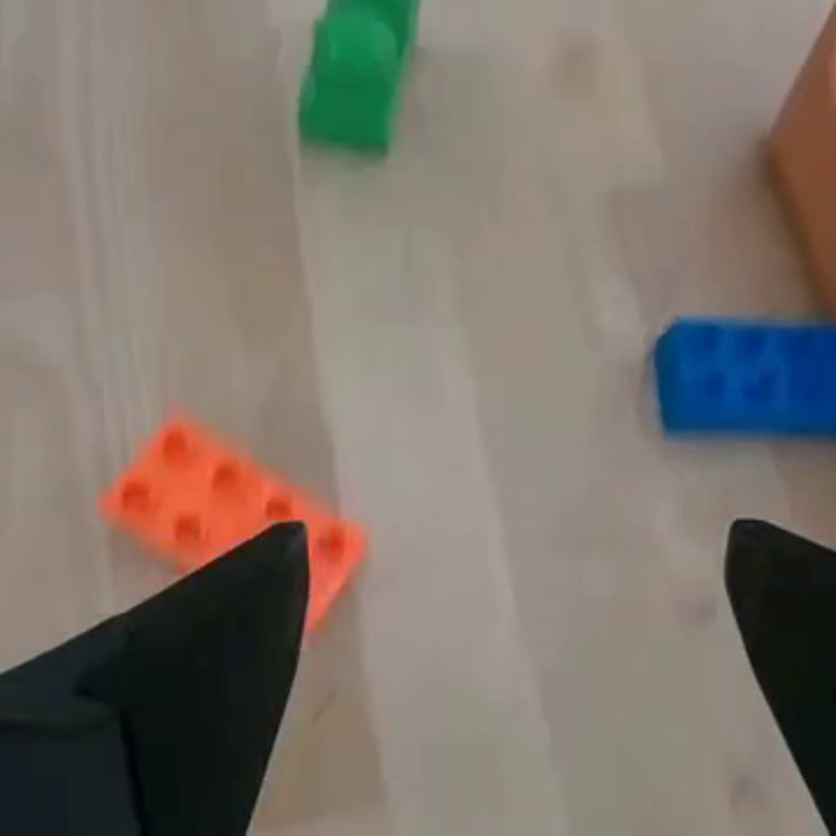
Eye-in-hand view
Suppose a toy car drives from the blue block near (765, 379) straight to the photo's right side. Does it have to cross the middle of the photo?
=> No
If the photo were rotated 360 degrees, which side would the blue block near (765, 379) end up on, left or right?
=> Right
